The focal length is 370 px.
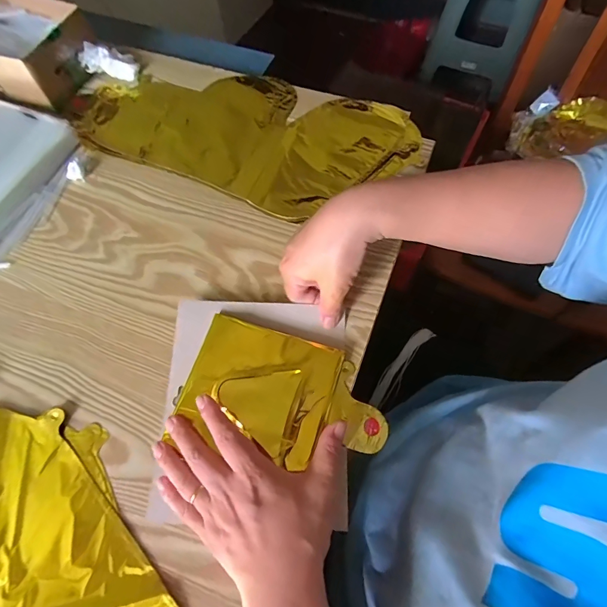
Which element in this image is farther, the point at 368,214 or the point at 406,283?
the point at 406,283

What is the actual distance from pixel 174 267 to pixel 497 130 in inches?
54.70

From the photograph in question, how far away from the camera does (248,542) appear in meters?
0.254

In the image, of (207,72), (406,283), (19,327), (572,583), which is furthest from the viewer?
(406,283)

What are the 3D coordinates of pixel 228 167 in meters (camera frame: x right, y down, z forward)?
(-0.092, -0.166, 0.455)

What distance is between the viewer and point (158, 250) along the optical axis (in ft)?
1.365

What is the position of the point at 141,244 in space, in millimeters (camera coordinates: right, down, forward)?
(-183, -67, 421)

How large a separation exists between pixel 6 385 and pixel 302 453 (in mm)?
291

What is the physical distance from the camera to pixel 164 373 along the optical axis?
35.6 centimetres

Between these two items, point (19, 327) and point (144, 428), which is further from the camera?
point (19, 327)

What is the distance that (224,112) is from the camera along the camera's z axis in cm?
50.5

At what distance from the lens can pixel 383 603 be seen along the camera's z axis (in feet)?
0.970

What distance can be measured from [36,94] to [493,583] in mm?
695

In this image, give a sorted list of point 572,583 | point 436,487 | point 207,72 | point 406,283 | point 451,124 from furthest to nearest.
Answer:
1. point 451,124
2. point 406,283
3. point 207,72
4. point 436,487
5. point 572,583

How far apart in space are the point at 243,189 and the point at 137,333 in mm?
203

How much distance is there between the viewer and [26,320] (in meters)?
0.385

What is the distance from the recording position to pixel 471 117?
2.777 feet

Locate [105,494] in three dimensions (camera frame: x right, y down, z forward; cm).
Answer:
(-16.6, 16.0, 31.2)

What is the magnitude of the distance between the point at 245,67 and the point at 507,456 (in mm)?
653

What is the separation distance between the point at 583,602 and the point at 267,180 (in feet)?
1.410

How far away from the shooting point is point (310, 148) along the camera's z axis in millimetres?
463

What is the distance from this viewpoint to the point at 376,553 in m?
0.338

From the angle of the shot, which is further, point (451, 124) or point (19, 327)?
point (451, 124)
